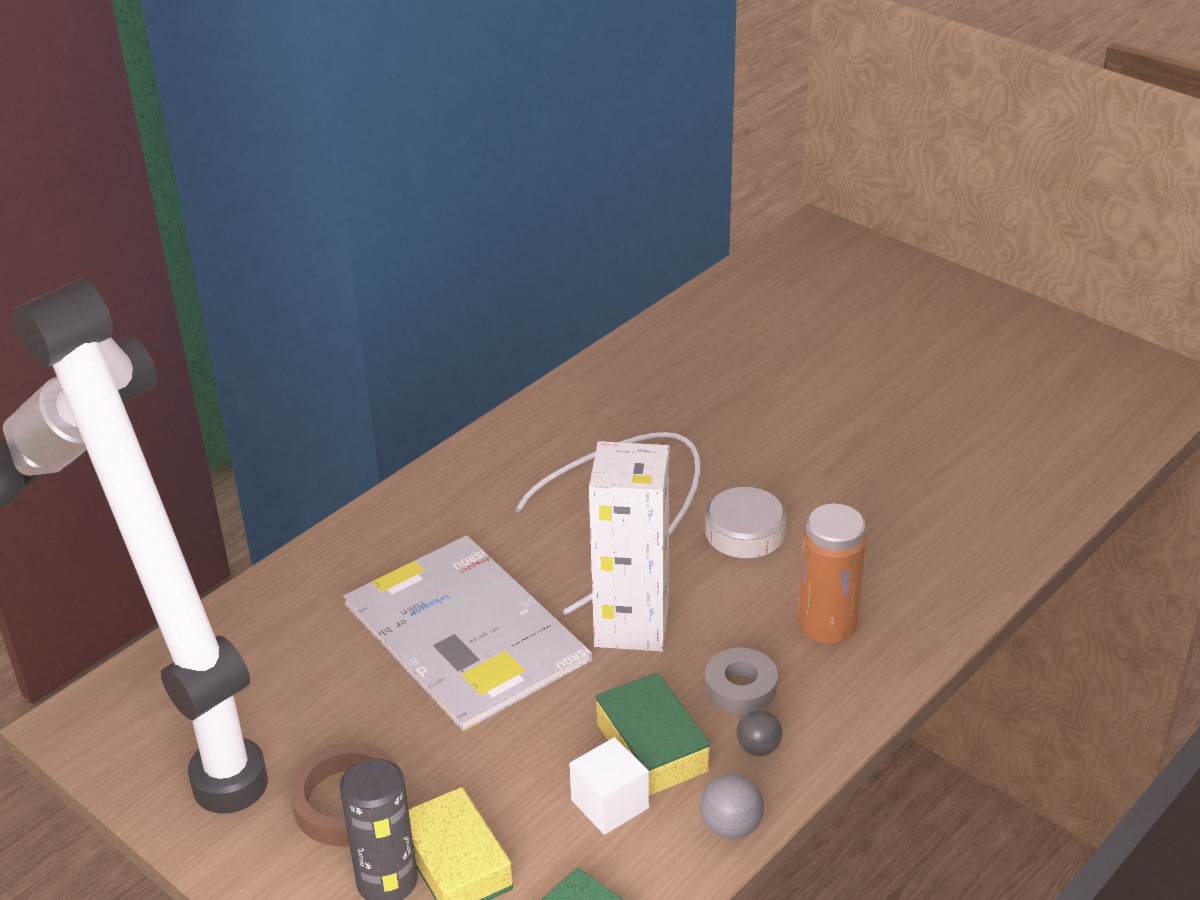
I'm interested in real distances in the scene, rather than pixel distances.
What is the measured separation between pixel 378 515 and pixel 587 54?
41.02 inches

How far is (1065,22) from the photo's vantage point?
489.6 cm

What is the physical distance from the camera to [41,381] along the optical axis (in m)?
2.649

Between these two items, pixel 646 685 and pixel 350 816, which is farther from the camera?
pixel 646 685

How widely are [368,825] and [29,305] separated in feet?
1.624

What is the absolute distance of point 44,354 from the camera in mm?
1350

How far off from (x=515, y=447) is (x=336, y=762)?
504 mm

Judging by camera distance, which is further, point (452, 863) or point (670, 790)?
point (670, 790)

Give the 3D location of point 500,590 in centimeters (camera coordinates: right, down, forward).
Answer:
(-10.2, 14.4, 178.1)

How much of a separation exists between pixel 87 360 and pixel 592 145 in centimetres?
150.4

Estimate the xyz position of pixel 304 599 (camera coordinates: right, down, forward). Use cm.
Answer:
(-30.5, 15.4, 179.4)

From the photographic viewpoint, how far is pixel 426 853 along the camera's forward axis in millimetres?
1488

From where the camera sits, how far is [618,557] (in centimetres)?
165.2

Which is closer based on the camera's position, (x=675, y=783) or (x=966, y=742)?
(x=675, y=783)

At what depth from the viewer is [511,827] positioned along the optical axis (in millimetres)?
1555

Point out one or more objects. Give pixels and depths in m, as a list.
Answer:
- book [466, 631]: 1.736 m
- sponge [654, 730]: 1.588 m

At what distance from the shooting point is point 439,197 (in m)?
2.536

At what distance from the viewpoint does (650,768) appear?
5.104 feet
